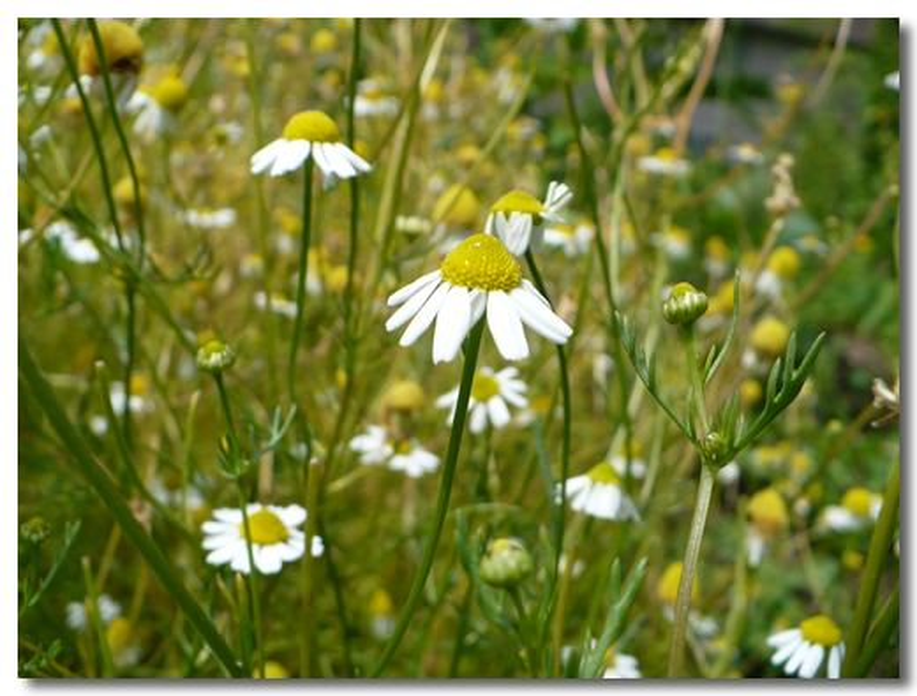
Prompt: Let me check the distance from the white petal at (x=452, y=325) to the flower stem at (x=439, y=501).
1. 0.046 m
2. 0.022 m
Response: 2

Prompt: Along its longest axis, how long is the white daisy flower at (x=471, y=298)?
1. 0.021 m
2. 0.005 m
3. 0.010 m
4. 0.002 m
Response: 1

